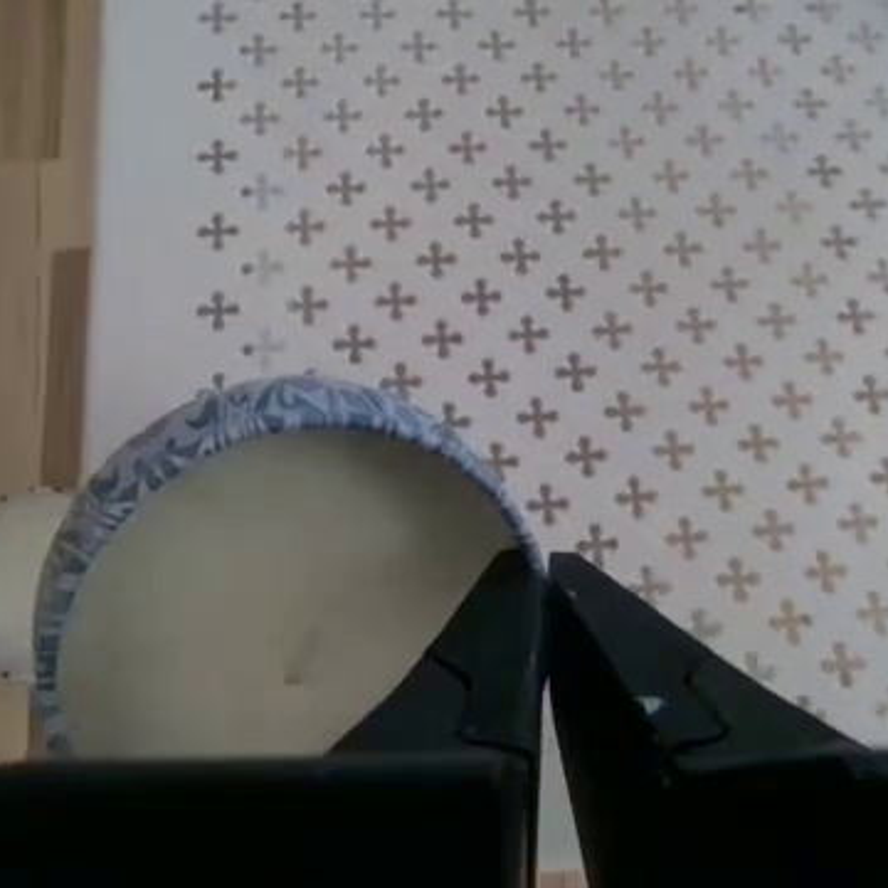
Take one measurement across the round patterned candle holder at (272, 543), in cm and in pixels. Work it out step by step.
Actual size: about 6.3 cm
Edges: (35, 697), (474, 455)
Apparent size = sqrt((474 - 35)^2 + (697 - 455)^2) = 501 px
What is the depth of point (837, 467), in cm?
14.6
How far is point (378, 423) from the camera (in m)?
0.108
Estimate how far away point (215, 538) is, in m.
0.111
